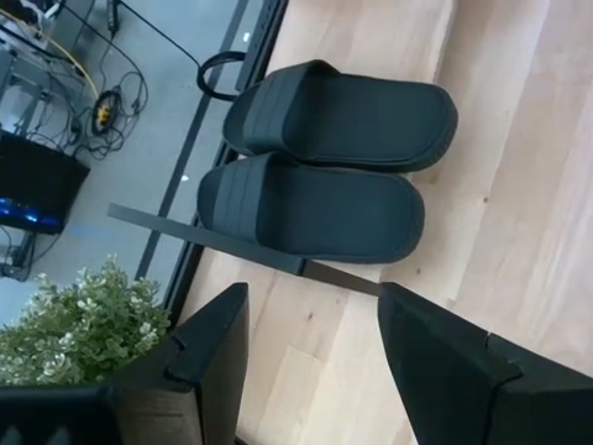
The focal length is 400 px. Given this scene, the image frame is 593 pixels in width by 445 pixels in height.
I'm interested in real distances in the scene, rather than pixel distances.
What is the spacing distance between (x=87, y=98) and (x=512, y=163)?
271.6cm

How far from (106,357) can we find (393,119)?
11.96 inches

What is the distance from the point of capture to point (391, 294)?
0.10 metres

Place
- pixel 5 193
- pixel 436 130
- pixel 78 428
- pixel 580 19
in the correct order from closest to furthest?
pixel 78 428
pixel 436 130
pixel 580 19
pixel 5 193

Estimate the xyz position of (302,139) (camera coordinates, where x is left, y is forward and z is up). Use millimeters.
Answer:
(-4, 366, 76)

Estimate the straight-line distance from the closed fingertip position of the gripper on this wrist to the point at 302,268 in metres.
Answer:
0.11

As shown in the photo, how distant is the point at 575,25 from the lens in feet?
1.18

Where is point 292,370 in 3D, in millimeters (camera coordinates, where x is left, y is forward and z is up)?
(5, 402, -149)

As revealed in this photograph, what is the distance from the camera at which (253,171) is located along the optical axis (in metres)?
0.35

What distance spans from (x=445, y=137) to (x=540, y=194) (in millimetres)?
98

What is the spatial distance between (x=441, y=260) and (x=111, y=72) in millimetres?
2598

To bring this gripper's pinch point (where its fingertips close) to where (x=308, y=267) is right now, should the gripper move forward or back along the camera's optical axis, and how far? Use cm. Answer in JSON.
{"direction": "forward", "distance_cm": 11.1}

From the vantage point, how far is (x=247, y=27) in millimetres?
1851

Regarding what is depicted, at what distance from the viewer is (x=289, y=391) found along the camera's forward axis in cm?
39.8

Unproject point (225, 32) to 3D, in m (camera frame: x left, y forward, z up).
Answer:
(0.347, 1.924, 0.920)

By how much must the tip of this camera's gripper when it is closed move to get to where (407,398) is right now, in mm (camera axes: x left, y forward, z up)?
(-20, -21, -19)

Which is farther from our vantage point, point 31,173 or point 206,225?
point 31,173

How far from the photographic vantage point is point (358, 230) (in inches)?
12.84

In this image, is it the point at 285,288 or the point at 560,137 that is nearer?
the point at 560,137

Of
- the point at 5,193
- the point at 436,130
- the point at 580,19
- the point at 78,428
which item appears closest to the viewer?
the point at 78,428

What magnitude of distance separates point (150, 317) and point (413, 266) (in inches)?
9.49

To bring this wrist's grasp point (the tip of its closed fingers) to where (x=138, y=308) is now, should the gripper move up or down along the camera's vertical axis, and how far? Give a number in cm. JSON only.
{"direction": "down", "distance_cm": 5.6}

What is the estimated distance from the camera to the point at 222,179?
37.9 centimetres

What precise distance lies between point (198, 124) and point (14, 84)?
1374 mm

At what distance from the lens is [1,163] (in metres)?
2.00

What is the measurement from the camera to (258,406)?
41.1 cm

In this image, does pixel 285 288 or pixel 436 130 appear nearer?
pixel 436 130
